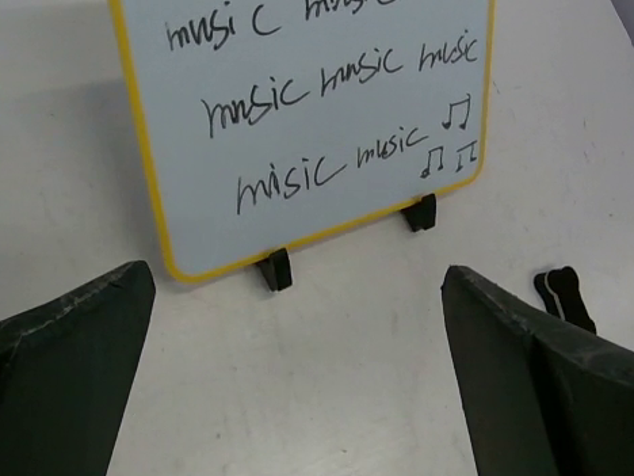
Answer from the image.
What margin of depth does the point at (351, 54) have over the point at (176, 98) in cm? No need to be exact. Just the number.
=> 5
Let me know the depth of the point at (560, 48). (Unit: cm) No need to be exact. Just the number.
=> 63
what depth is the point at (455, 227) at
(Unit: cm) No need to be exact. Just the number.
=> 49
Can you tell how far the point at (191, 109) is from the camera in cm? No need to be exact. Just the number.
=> 32
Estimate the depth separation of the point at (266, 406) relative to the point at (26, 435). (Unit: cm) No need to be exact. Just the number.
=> 30
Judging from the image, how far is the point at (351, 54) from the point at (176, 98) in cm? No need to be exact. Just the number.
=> 13
